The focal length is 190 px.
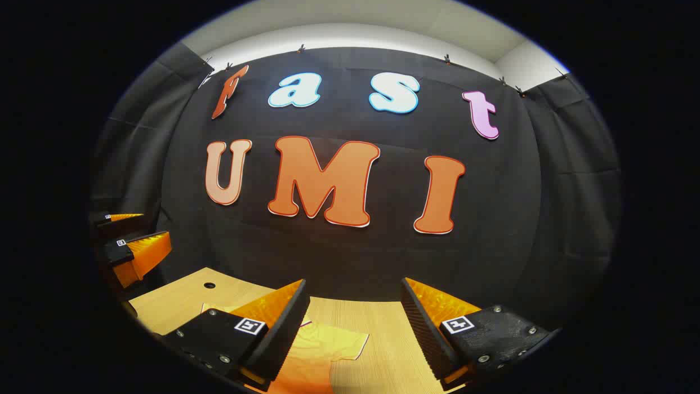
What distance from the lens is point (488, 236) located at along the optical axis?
1.838ft

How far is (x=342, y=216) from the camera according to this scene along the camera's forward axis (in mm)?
571

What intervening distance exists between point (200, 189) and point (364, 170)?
698mm

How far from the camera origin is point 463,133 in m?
0.55

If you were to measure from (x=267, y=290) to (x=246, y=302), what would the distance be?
0.435 feet

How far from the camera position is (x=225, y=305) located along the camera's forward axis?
1.268 ft

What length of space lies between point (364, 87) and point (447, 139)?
0.38m

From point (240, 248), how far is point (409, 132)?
797 millimetres

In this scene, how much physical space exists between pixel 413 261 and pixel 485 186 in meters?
0.43

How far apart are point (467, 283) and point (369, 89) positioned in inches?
38.99

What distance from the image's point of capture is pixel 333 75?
0.56 m

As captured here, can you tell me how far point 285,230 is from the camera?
583 mm

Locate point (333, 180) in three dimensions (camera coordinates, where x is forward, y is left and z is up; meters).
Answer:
(0.567, 0.053, 0.059)

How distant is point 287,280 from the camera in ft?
1.97

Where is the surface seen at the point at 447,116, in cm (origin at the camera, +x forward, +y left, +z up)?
(55.4, -37.3, 35.4)

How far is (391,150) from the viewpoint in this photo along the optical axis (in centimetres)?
56.3

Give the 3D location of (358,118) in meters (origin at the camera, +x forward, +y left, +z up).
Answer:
(0.565, -0.028, 0.304)

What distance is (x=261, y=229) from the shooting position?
0.59 m
